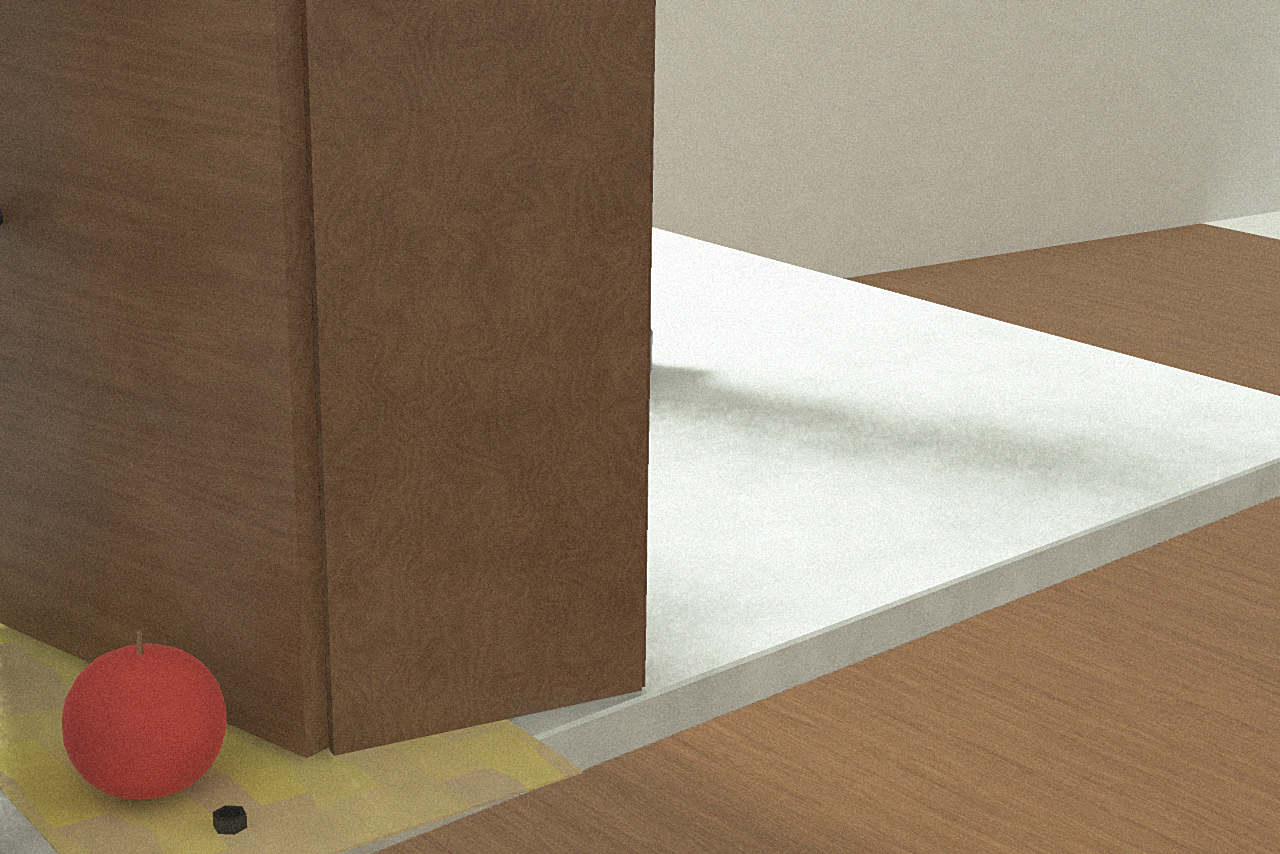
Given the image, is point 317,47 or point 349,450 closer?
point 317,47

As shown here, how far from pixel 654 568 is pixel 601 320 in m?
0.259

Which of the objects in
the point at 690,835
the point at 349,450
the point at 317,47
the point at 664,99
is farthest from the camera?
the point at 664,99

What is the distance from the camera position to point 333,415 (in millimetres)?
903

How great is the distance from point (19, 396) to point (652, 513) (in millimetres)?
396

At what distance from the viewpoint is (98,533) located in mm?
1005

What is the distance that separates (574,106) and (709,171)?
13.169 feet

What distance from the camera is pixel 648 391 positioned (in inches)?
38.46

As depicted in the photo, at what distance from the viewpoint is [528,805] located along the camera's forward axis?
2.639 metres

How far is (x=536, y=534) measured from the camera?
0.968m

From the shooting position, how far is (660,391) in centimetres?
148.7

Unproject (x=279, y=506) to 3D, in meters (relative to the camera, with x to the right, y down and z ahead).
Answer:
(-0.157, 0.035, 0.912)

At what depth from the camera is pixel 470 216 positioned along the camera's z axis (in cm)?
90.5

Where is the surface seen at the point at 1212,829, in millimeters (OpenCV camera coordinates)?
(713, 502, 2604)

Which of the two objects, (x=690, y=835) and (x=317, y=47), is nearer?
(x=317, y=47)

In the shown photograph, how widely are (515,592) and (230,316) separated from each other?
186 mm

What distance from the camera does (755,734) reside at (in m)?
2.834
